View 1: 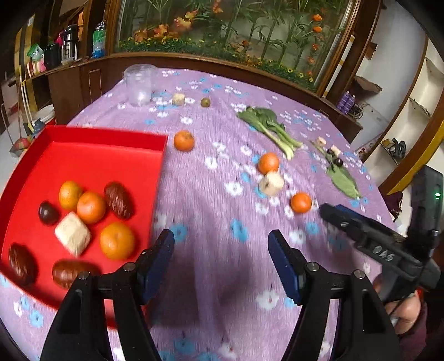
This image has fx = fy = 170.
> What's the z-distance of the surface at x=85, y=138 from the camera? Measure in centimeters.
19.6 cm
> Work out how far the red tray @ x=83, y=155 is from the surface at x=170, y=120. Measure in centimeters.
17.8 cm
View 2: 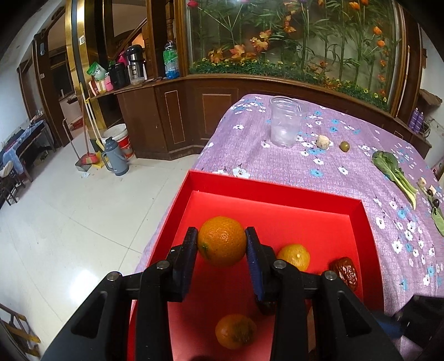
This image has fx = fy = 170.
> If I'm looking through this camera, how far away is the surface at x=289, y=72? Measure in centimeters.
97.6 cm
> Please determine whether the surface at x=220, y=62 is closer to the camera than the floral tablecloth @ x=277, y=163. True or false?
false
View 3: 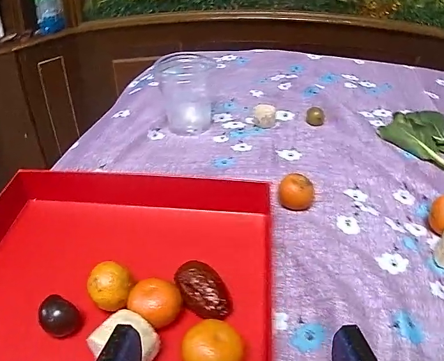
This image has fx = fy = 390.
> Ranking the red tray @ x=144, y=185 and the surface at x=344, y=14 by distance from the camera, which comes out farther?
the surface at x=344, y=14
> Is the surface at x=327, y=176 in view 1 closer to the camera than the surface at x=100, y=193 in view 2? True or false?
true
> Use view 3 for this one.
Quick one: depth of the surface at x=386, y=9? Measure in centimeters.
126.1 cm
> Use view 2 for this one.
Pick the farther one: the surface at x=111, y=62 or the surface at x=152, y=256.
the surface at x=111, y=62
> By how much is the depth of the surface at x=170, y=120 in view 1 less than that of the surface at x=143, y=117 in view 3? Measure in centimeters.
21.2 cm
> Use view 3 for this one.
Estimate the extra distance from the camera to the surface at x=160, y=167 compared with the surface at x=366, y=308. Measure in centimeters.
16.7 cm
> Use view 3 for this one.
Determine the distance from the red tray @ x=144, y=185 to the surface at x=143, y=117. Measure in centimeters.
20.6 cm
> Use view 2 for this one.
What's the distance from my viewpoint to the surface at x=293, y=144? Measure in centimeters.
32.1 cm
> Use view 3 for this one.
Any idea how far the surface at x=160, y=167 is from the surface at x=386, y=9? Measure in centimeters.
123.9 cm
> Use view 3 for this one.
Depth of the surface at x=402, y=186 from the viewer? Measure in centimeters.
35.6 cm
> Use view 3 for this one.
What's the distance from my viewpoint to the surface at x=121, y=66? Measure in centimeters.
145.2 cm
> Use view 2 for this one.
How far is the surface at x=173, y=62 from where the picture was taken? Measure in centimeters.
100.3 cm
